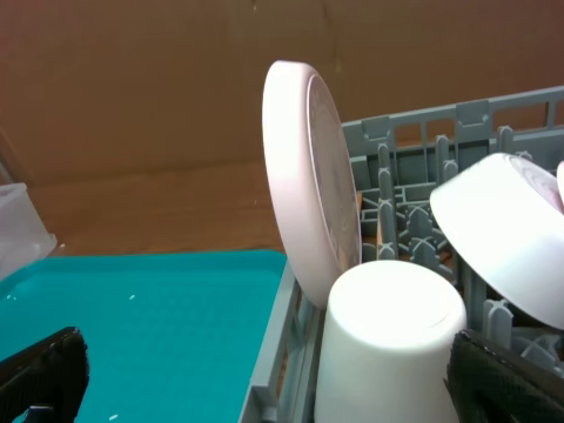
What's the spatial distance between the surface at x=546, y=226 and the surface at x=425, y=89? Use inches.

15.4 inches

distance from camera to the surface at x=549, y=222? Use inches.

8.0 inches

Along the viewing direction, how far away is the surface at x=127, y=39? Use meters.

0.628 meters

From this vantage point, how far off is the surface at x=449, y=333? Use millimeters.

147 millimeters

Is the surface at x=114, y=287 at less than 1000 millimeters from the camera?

yes

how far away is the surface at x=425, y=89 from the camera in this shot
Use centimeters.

54.6 centimeters

